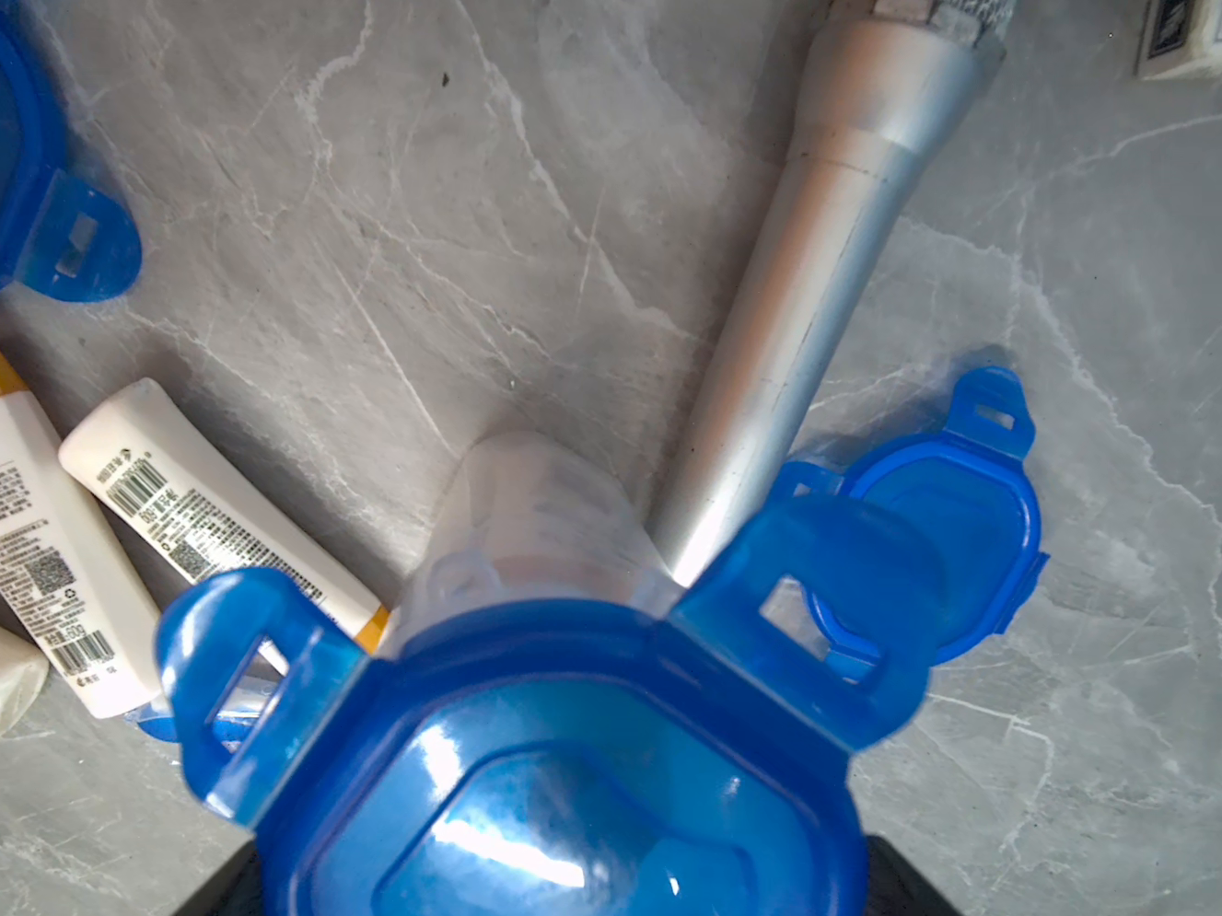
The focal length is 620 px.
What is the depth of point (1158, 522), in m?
0.25
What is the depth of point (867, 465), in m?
0.21
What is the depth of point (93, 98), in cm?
18.0
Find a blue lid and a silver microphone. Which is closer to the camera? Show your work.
Blue lid: pixel (549, 810), depth ≈ 8.0 cm
Silver microphone: pixel (905, 51), depth ≈ 15.0 cm
Comparison: 8.0 < 15.0
Answer: blue lid
